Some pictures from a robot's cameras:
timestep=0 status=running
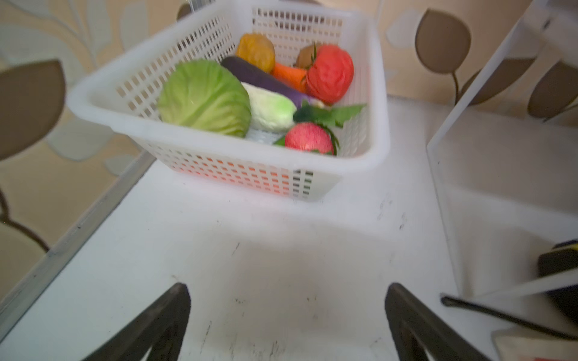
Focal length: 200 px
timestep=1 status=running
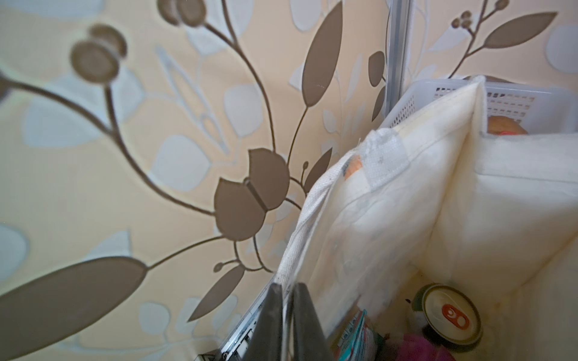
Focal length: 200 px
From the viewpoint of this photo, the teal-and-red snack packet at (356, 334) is 20 centimetres away.
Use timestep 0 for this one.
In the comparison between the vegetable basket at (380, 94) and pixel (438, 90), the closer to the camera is the vegetable basket at (380, 94).
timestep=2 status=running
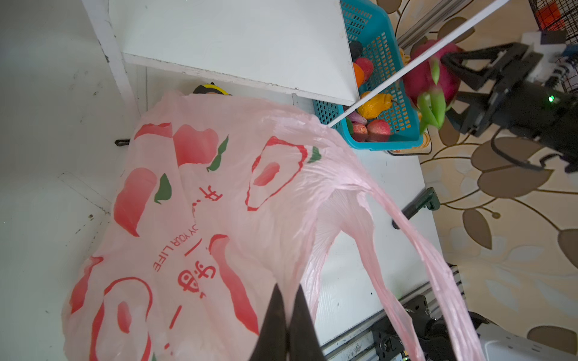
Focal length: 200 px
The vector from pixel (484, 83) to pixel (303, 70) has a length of 25 centimetres.
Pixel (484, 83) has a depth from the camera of 27 centimetres.
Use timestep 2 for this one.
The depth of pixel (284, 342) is 6 centimetres.
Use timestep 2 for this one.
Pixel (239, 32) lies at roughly 22 centimetres from the camera.
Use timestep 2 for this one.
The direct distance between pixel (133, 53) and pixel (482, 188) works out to 81 centimetres.
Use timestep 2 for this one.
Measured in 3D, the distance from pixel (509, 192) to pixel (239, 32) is 73 centimetres.
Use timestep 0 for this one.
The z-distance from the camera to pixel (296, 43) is 38 centimetres.
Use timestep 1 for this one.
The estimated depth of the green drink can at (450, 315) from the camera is 22 centimetres.
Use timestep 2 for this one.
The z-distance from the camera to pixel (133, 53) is 17 centimetres.
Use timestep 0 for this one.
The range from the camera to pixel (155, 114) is 22 centimetres.
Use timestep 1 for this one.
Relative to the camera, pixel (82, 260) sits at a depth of 19 centimetres.
